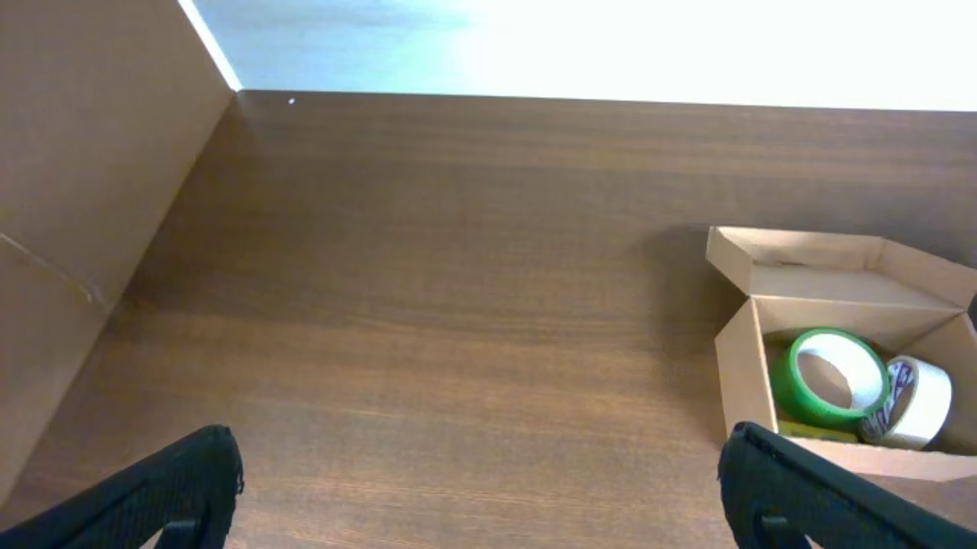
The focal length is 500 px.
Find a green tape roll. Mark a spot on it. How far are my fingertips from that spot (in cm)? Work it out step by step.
Where the fingertips would meet: at (485, 451), depth ≈ 9.5 cm
Green tape roll: at (829, 343), depth ≈ 51.1 cm
Ahead = object depth - fingertip depth = 51.1 - 9.5 = 41.6 cm
Right of the fingertips ≈ 35.4 cm
Down from the fingertips ≈ 3.7 cm
Distance = √(ahead² + right² + down²) = √(41.6² + 35.4² + 3.7²) = 54.7 cm
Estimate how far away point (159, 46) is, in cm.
67.3
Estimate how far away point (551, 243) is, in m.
0.639
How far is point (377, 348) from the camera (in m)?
0.575
